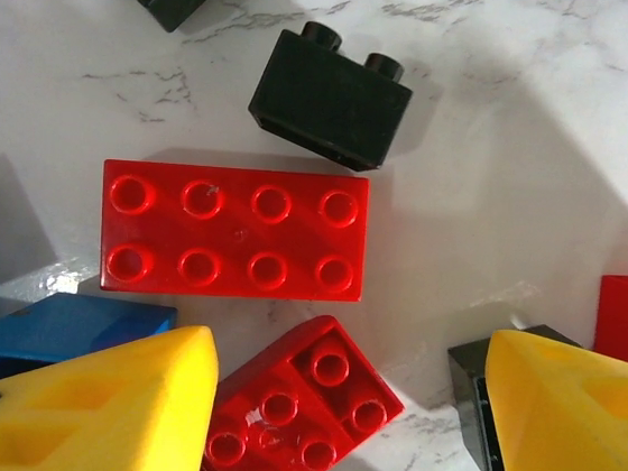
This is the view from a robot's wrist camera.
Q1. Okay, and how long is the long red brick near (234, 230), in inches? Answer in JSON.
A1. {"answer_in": 2.4}

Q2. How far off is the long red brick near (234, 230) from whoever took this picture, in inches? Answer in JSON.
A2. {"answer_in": 4.1}

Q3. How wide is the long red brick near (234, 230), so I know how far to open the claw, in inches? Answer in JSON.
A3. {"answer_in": 1.2}

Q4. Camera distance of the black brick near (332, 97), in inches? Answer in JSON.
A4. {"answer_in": 3.7}

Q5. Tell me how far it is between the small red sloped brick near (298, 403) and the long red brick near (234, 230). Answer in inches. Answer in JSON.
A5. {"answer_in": 1.8}

